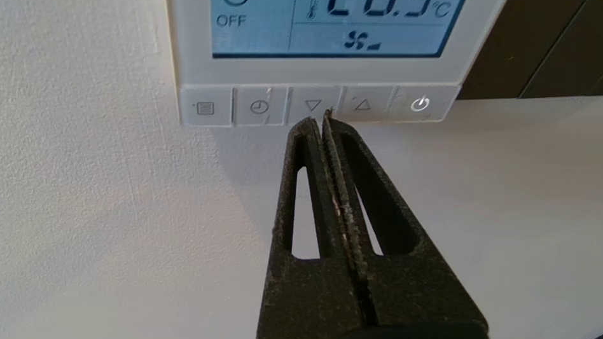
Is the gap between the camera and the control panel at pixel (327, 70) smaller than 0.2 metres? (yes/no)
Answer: yes
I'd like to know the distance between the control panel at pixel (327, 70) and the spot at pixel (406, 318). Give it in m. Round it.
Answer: 0.06
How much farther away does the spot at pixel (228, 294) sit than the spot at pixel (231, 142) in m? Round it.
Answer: 0.09
